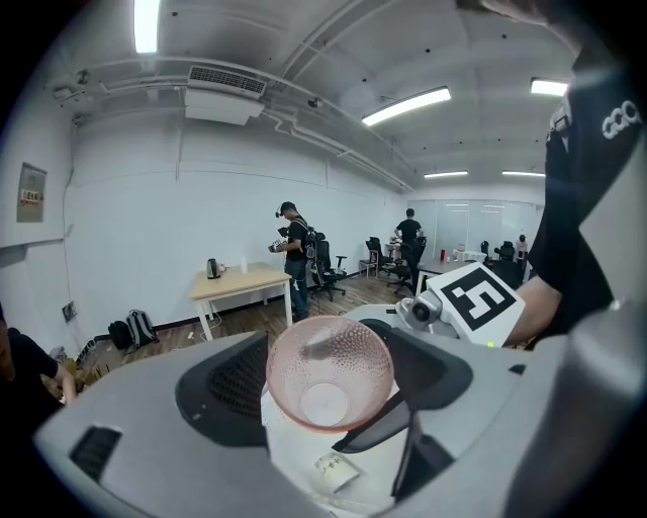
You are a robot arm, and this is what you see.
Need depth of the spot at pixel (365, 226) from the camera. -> It's 408.9 cm away.
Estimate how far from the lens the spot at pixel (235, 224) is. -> I'd estimate 202.2 cm.
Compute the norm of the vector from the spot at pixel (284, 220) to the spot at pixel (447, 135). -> Around 428.2 cm.
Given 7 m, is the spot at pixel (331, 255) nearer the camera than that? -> Yes.
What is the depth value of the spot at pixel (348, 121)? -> 251.8 cm from the camera.
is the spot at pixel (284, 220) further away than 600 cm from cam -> No.
